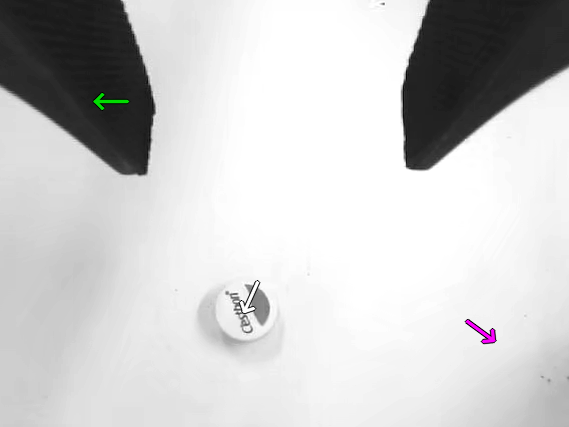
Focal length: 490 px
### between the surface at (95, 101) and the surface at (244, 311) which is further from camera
the surface at (244, 311)

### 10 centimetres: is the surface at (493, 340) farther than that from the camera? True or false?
true

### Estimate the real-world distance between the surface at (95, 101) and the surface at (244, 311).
15.0 centimetres

